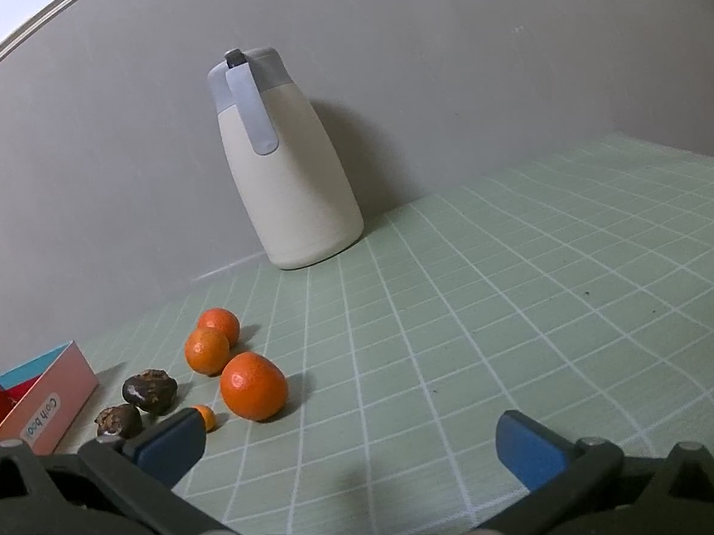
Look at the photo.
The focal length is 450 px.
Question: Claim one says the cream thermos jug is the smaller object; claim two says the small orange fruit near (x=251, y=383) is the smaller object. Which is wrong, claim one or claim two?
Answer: Claim one

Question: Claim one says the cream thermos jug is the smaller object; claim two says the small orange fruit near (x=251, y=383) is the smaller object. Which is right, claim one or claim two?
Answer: Claim two

